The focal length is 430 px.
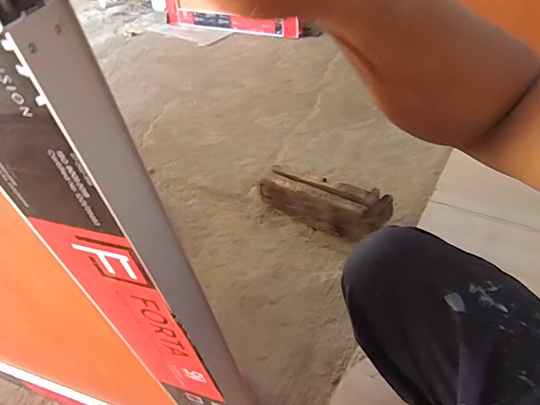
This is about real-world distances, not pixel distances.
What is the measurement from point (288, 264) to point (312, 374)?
0.264 m

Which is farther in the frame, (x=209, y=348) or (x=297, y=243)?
(x=297, y=243)

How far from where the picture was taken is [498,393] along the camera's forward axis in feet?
1.423

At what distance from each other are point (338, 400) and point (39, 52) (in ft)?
2.315

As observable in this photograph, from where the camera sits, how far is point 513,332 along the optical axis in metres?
0.434

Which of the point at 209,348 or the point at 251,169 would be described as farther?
the point at 251,169

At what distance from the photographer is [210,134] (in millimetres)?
1427

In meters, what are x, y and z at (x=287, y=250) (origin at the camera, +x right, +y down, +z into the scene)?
(0.041, 0.113, 1.005)

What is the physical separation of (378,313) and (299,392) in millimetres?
365

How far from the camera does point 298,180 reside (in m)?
1.043

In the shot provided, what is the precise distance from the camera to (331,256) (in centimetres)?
98.6

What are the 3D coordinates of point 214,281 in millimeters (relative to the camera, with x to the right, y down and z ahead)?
(-121, 172, 935)

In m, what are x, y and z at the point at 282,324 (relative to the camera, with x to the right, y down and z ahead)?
(0.026, 0.247, 0.866)

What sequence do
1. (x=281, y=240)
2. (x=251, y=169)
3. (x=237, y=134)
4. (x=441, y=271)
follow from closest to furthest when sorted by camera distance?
(x=441, y=271)
(x=281, y=240)
(x=251, y=169)
(x=237, y=134)

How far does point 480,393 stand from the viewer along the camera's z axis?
1.415 ft

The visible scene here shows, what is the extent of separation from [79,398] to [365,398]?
0.476 metres

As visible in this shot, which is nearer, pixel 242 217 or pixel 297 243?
pixel 297 243

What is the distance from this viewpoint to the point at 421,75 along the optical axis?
23.4 cm

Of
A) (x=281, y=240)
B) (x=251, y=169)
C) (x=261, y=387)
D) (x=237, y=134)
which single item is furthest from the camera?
(x=237, y=134)

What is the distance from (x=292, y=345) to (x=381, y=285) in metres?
0.421

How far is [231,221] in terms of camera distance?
1.122m

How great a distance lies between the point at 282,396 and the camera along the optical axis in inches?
29.36

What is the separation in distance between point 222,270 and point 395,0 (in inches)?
33.19
